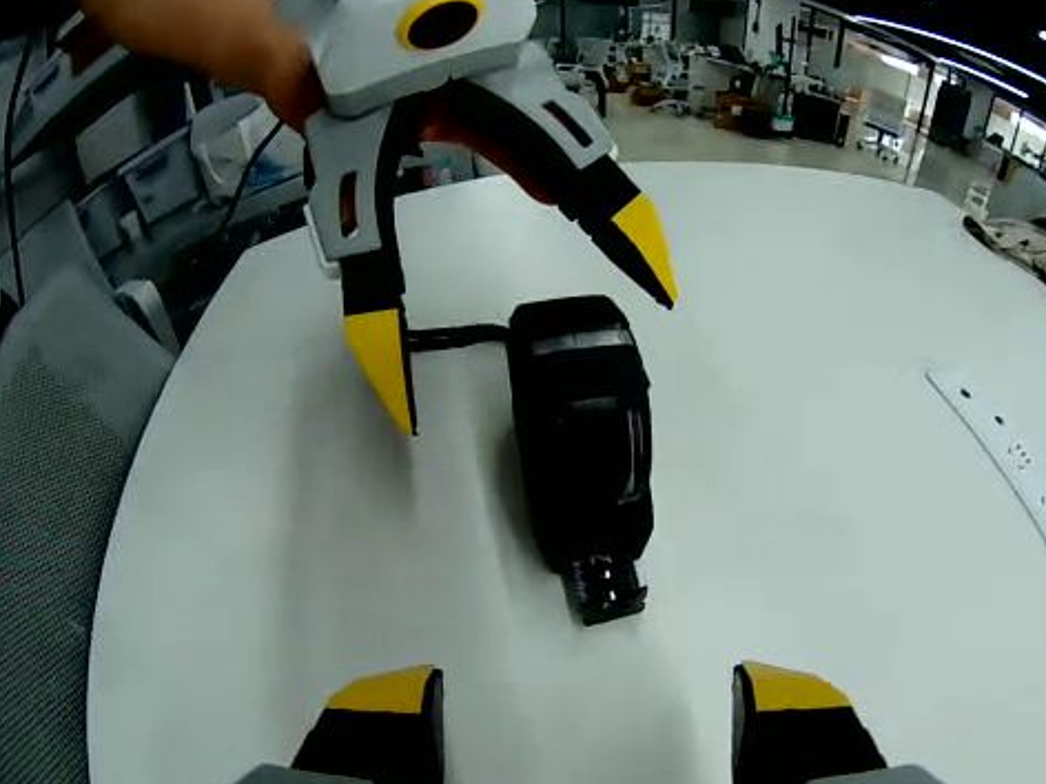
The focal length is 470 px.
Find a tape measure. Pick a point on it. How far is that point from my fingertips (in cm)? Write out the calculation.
Where the fingertips would meet: at (605, 663), depth ≈ 12.5 cm
Tape measure: at (583, 446), depth ≈ 14.4 cm
Ahead = object depth − fingertip depth = 14.4 − 12.5 = 1.9 cm
Right of the fingertips ≈ -0.6 cm
Down from the fingertips ≈ -6.3 cm
Total distance = √(ahead² + right² + down²) = √(1.9² + (-0.6)² + (-6.3)²) = 6.6 cm
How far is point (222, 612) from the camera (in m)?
0.16
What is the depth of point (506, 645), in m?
0.17
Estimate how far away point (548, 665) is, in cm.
16.1
